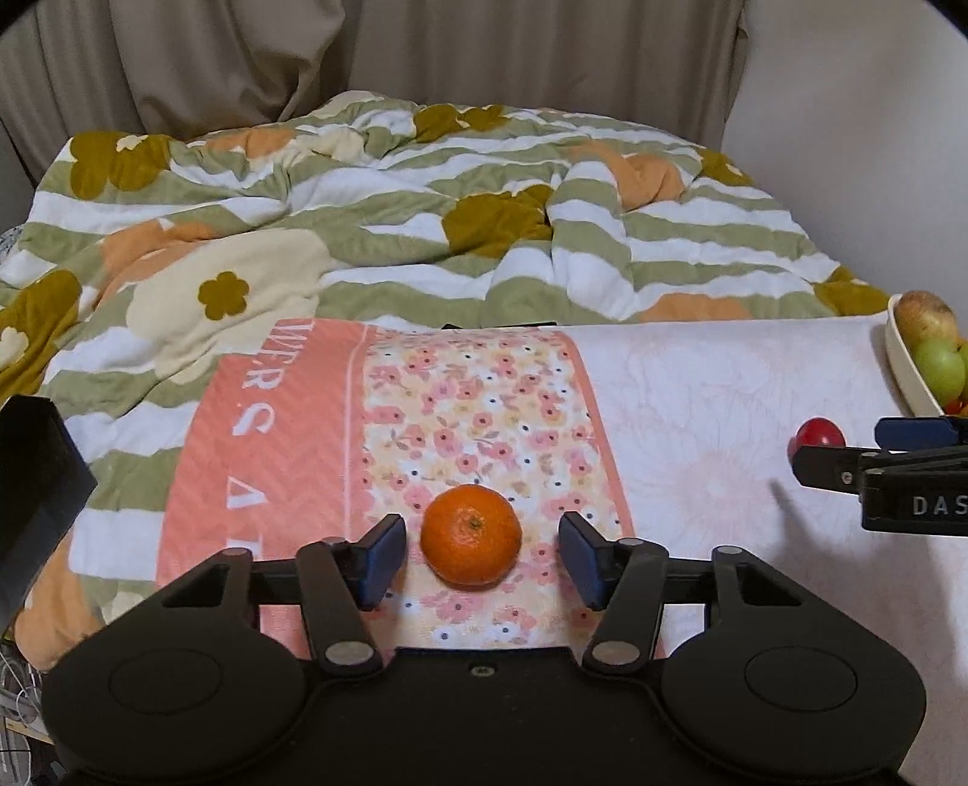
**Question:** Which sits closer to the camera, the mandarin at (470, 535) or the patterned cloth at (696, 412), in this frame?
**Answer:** The mandarin is in front.

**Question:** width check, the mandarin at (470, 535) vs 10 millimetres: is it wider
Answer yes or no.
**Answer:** Yes

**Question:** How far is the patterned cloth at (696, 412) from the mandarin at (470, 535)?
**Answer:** About 140 millimetres apart.

